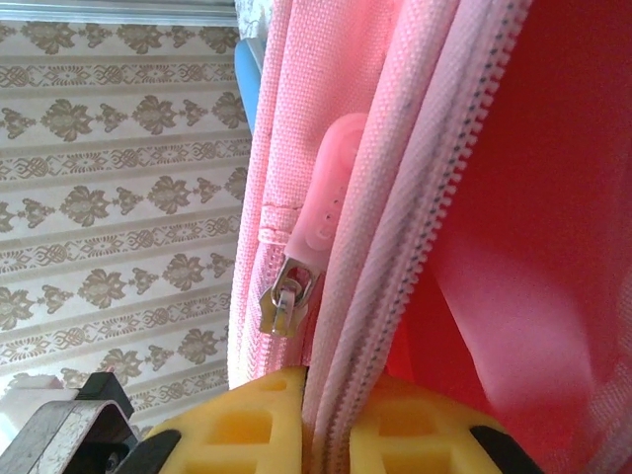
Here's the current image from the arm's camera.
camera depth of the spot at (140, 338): 67.6 centimeters
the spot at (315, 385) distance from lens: 6.7 centimeters
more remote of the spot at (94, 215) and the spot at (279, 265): The spot at (94, 215)
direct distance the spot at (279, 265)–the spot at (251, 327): 1.6 centimeters
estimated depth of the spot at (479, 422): 6.3 centimeters
